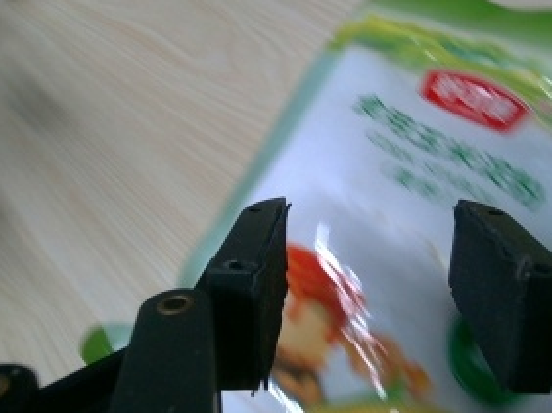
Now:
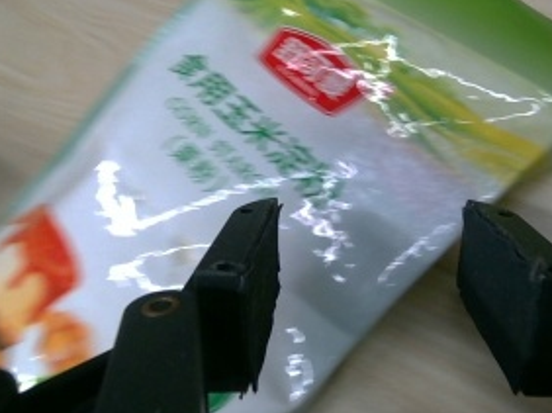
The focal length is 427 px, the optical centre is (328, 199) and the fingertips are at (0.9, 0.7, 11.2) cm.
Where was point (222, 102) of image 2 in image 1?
[413, 132]
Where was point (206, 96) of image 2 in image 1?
[398, 129]
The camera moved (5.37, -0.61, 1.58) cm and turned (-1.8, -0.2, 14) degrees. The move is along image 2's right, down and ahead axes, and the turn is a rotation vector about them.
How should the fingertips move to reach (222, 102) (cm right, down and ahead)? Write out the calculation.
Same point in image 1: (413, 132)
Lens distortion: small
Corrected for the turn = (413, 132) rotated by (1.8, 0.2, -14) degrees = (395, 99)
Parallax in x = 395 − 222 = 173 px
Pixels from centre = 395 − 328 = 67 px
Depth = (focal length × move right − pixels from centre × move ahead) / parallax = (427 × 5.37 − 67 × 1.58) / 173 = (2292.99 − 105.86) / 173 = 2187.13 / 173 = 12.6 cm
Right of the camera = (x − centre x) × depth / focal length = (222 − 328) × 12.6 / 427 = -3.1 cm
Down from the camera = (y − centre y) × depth / focal length = (102 − 199) × 12.6 / 427 = -2.9 cm
Offset = (right, down, depth) − fingertips = (-3.1, -2.9, 12.6) − (0.9, 0.7, 11.2) = (-4.0, -3.6, 1.4) cm
Between the fingers? no
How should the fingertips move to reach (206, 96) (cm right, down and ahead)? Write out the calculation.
Same point in image 1: (398, 129)
Lens distortion: small
Corrected for the turn = (398, 129) rotated by (1.8, 0.2, -14) degrees = (379, 100)
Parallax in x = 379 − 206 = 173 px
Pixels from centre = 379 − 328 = 51 px
Depth = (focal length × move right − pixels from centre × move ahead) / parallax = (427 × 5.37 − 51 × 1.58) / 173 = (2292.99 − 80.58) / 173 = 2212.41 / 173 = 12.8 cm
Right of the camera = (x − centre x) × depth / focal length = (206 − 328) × 12.8 / 427 = -3.7 cm
Down from the camera = (y − centre y) × depth / focal length = (96 − 199) × 12.8 / 427 = -3.1 cm
Offset = (right, down, depth) − fingertips = (-3.7, -3.1, 12.8) − (0.9, 0.7, 11.2) = (-4.6, -3.8, 1.6) cm
Between the fingers? no
